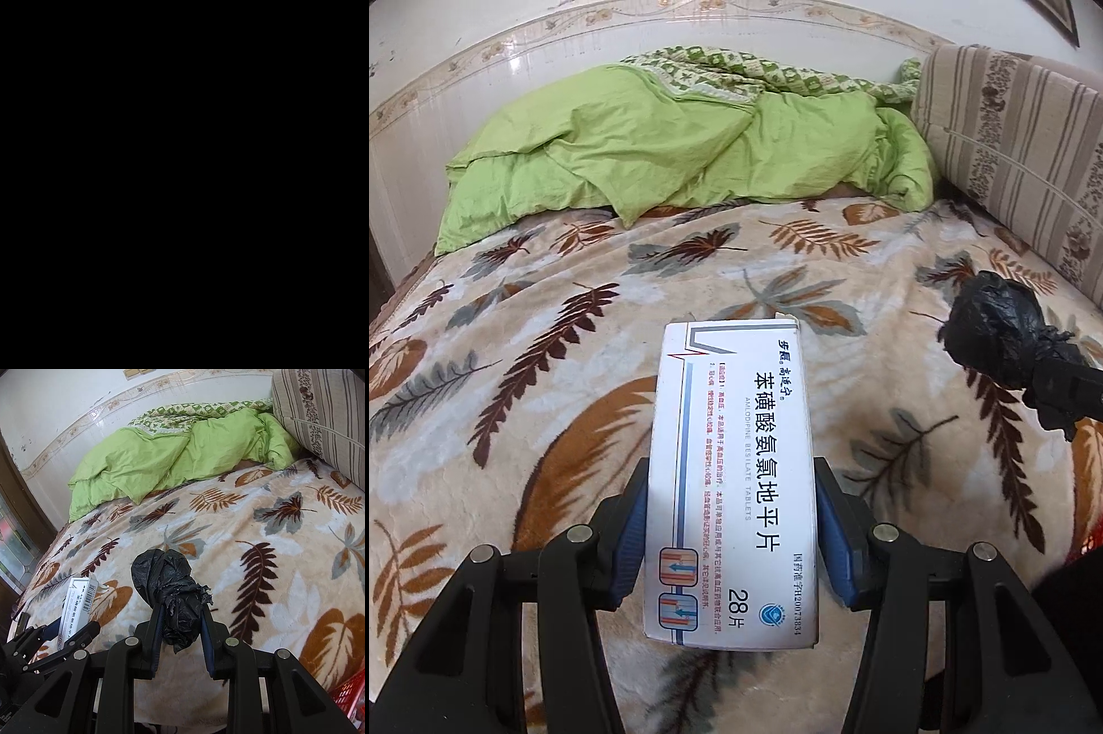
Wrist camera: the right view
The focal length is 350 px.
Depth reading at the leaf-patterned blanket at 510,350?
(1) 0.274 m
(2) 0.106 m
(3) 0.066 m
(4) 0.170 m
=> (1) 0.274 m
Give your best guess for how wide the white medicine box at 733,453 is.
(1) 0.138 m
(2) 0.231 m
(3) 0.049 m
(4) 0.083 m
=> (3) 0.049 m
Between the white medicine box at 733,453 and the green quilt at 678,136, which is further from where the shot was taken?
(1) the white medicine box
(2) the green quilt
=> (2) the green quilt
